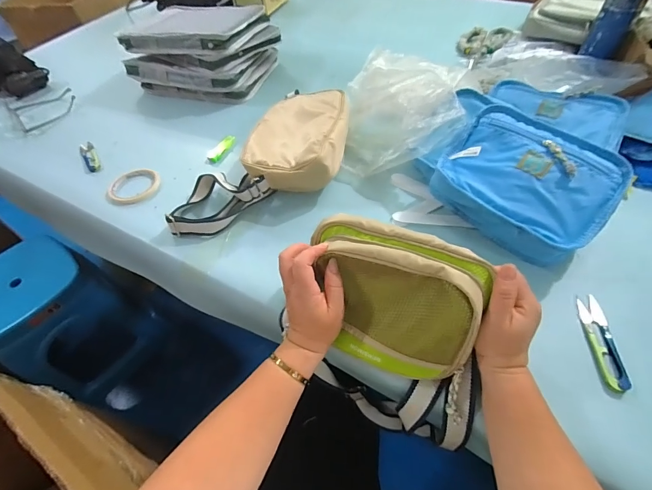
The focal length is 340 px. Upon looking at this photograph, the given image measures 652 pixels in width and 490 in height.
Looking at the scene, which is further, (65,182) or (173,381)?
(173,381)

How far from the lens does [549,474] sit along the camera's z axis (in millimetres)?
303

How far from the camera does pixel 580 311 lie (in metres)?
0.438

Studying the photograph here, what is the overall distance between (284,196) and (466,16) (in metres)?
1.022

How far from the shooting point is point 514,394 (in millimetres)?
334

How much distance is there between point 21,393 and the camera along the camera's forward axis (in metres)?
0.522

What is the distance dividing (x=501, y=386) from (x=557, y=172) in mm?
287

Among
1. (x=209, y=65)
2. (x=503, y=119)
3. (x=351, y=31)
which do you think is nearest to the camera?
(x=503, y=119)

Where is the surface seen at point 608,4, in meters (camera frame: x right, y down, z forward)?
(0.524, -0.446, 0.624)

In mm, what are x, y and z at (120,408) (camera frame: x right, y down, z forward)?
(-669, 530, 1092)

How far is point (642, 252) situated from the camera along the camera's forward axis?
1.492ft

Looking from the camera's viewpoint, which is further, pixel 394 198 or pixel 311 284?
pixel 394 198

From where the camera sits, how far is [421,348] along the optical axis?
35.9 centimetres

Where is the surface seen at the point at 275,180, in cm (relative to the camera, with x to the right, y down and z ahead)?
(-8.3, -10.7, 55.3)

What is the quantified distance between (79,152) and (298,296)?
65.2cm

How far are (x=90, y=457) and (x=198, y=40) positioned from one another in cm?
78.7

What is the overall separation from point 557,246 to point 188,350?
1.196m

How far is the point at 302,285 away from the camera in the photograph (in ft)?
1.220

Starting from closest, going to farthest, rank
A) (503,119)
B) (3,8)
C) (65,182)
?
(503,119) → (65,182) → (3,8)

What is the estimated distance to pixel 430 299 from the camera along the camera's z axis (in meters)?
0.355

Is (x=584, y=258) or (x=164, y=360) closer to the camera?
(x=584, y=258)

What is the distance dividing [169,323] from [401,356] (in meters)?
1.046

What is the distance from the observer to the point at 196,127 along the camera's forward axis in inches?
29.34
